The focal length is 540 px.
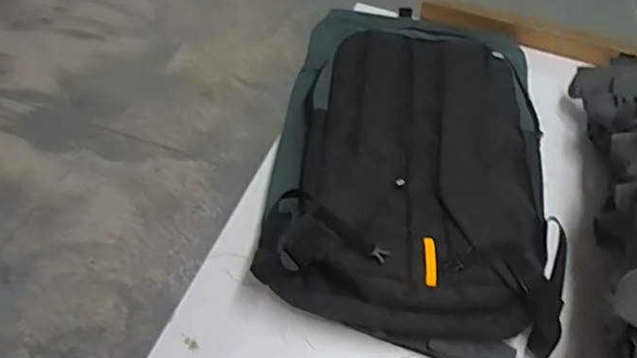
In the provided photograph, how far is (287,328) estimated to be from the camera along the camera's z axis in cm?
64.9

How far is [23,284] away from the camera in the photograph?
1656 millimetres

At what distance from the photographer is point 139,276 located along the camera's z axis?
5.818ft

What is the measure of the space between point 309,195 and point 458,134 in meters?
0.24

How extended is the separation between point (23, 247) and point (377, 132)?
1.51 metres

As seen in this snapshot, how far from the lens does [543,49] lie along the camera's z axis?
38.76 inches

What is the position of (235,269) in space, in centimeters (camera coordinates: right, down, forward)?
(-10.5, 11.5, 69.2)

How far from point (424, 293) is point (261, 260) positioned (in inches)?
7.56

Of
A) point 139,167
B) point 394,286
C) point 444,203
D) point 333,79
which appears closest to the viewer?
point 394,286

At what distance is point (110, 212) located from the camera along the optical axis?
1.91 m

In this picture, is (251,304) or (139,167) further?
(139,167)

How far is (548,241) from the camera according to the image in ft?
2.08

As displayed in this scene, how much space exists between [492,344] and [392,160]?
26.3 cm

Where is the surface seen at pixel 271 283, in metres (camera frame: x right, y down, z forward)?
(-0.054, 0.121, 0.628)

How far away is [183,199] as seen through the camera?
2028 mm

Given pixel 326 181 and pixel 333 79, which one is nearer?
pixel 326 181

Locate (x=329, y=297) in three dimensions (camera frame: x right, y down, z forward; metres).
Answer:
(0.013, 0.135, 0.618)

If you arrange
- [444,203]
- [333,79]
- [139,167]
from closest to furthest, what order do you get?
[444,203] → [333,79] → [139,167]

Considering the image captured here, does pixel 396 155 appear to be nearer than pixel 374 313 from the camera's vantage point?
No

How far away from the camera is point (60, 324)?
5.494ft

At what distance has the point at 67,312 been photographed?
1701 millimetres

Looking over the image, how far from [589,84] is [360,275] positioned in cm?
51.5

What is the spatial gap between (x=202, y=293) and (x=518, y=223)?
15.70 inches
